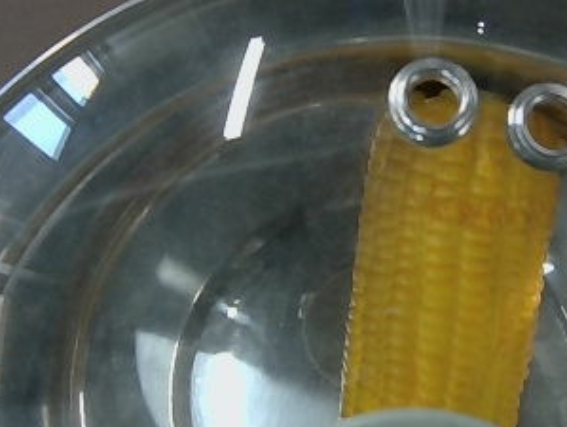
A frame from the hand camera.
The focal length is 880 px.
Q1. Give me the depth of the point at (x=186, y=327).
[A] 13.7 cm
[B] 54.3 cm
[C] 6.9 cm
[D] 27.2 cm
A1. [D] 27.2 cm

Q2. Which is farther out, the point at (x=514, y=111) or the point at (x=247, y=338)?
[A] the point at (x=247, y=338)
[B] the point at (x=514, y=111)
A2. [A] the point at (x=247, y=338)

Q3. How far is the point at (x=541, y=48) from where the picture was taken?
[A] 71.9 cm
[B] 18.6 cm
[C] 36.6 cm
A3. [B] 18.6 cm

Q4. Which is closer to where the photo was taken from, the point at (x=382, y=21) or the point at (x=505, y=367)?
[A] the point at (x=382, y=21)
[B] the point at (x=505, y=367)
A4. [A] the point at (x=382, y=21)

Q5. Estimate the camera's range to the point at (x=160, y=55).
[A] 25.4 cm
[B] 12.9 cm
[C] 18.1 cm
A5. [C] 18.1 cm

